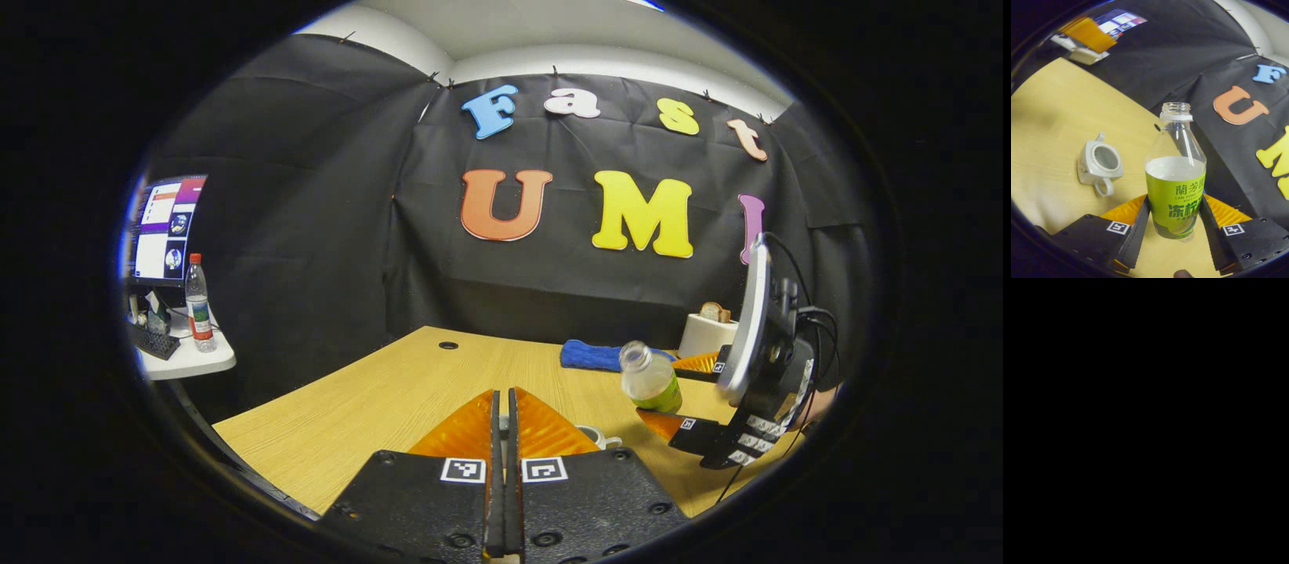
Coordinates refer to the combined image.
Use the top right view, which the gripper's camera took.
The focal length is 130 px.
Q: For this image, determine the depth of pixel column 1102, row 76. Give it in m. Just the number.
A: 0.911
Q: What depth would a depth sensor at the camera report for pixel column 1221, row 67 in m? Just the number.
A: 0.815
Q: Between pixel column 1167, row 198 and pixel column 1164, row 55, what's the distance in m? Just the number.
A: 1.085
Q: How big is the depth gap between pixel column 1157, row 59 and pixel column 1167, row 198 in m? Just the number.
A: 0.709
